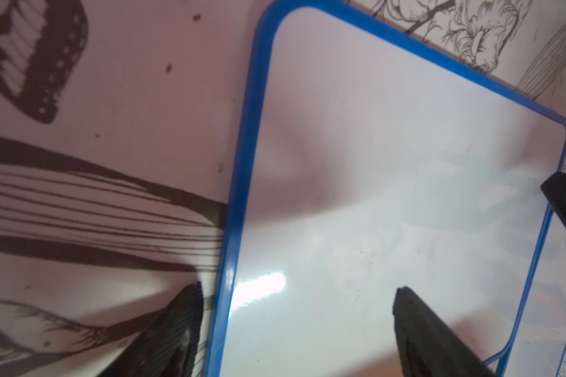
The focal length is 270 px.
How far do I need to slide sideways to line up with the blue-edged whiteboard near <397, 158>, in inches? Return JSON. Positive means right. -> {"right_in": 1.8}
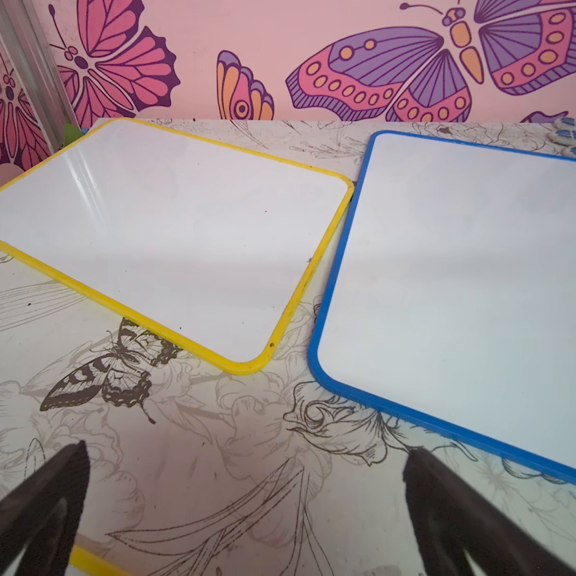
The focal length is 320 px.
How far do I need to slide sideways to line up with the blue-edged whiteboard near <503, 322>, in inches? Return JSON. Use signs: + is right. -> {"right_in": 6.5}
